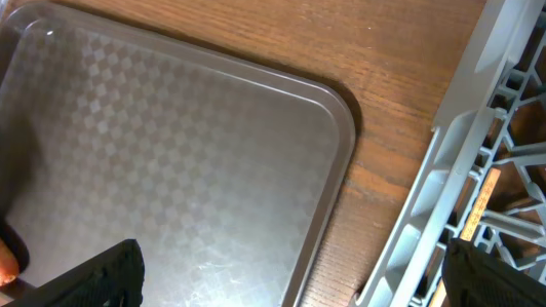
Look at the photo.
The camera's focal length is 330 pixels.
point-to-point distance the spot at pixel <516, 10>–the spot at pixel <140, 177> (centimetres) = 33.6
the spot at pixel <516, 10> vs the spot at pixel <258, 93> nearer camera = spot at pixel <516, 10>
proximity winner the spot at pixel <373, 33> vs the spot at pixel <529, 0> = spot at pixel <529, 0>
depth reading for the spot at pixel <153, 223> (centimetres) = 33.2
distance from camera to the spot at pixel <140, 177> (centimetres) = 33.9
